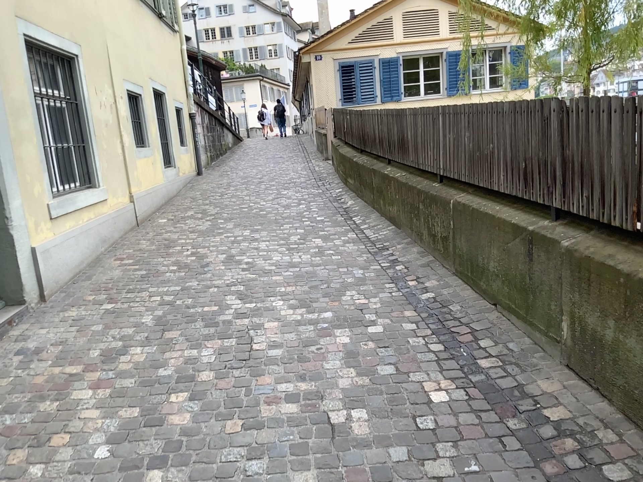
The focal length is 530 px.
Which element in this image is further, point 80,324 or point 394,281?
point 394,281

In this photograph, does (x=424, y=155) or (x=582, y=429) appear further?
(x=424, y=155)

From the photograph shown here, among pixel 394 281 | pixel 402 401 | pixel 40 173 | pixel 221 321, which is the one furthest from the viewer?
pixel 40 173

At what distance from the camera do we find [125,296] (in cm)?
422

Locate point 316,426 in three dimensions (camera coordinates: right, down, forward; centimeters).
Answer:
(0, 84, 243)

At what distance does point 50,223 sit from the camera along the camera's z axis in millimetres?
4602

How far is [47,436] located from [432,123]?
3723 millimetres

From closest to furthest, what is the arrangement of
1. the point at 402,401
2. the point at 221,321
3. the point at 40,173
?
the point at 402,401 → the point at 221,321 → the point at 40,173

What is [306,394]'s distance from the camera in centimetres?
270

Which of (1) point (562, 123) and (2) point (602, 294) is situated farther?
(1) point (562, 123)

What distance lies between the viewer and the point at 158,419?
254 cm

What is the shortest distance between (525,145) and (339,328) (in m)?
1.59

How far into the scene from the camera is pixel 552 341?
2902mm

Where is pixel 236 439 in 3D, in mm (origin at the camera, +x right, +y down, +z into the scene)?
(-353, 876, 2361)

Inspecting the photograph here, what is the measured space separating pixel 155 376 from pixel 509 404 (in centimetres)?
185

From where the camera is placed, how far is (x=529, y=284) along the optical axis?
3045mm

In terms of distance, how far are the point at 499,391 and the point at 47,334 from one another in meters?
2.88

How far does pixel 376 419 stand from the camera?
8.09 ft

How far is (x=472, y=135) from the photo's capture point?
389 cm

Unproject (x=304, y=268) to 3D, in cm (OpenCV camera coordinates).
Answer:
(-11, 24, 473)

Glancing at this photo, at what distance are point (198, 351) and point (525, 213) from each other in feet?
6.97

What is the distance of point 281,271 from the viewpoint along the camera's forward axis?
185 inches

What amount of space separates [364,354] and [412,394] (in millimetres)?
499
